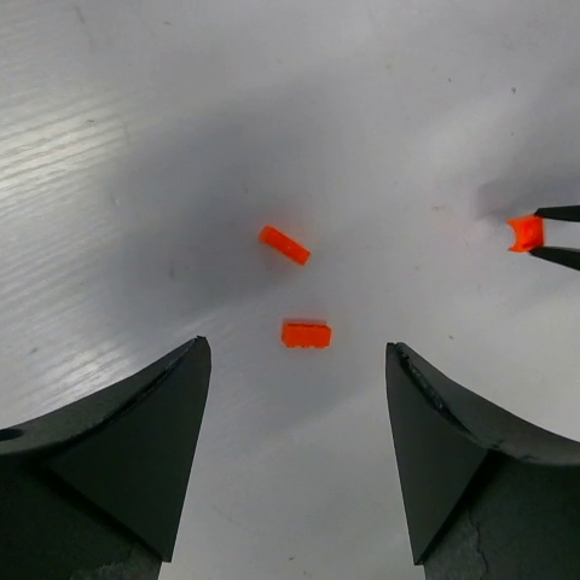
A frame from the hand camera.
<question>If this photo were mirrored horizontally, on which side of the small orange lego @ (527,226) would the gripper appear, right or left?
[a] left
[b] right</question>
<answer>[b] right</answer>
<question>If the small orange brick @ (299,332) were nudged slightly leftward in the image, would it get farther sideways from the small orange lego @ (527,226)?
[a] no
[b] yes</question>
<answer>[b] yes</answer>
